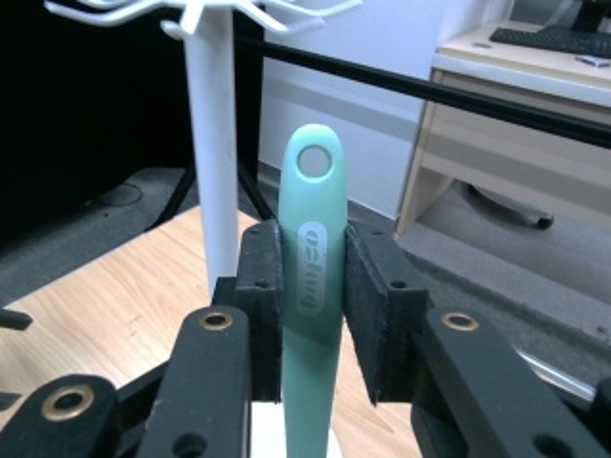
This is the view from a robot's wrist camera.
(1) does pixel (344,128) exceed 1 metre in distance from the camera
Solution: yes
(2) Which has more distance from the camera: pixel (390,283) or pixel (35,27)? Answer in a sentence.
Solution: In terms of distance to the camera, between pixel (35,27) and pixel (390,283) the larger belongs to pixel (35,27).
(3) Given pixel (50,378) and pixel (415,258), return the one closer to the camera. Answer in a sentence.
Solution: Checking pixel (50,378) against pixel (415,258), the one with less depth is pixel (50,378).
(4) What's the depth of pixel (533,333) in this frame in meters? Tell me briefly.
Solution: Pixel (533,333) has a depth from the camera of 1.36 metres.
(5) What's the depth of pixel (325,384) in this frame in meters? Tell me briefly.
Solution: The camera sees pixel (325,384) at a depth of 0.13 metres.
